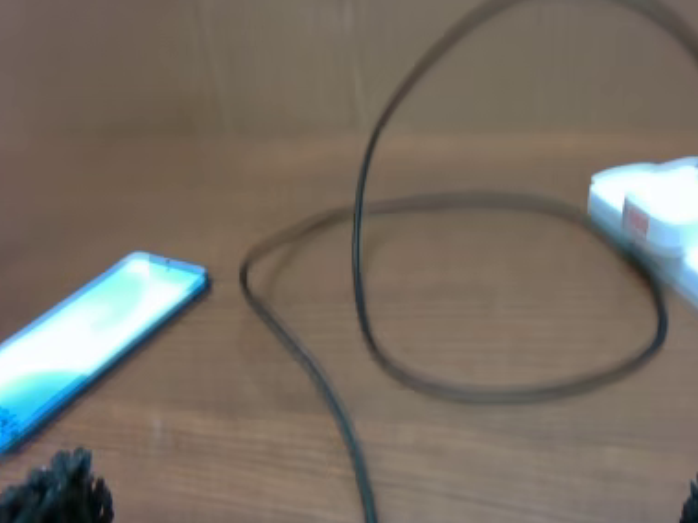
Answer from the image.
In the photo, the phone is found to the left of the gripper.
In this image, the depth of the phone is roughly 32.7 cm.
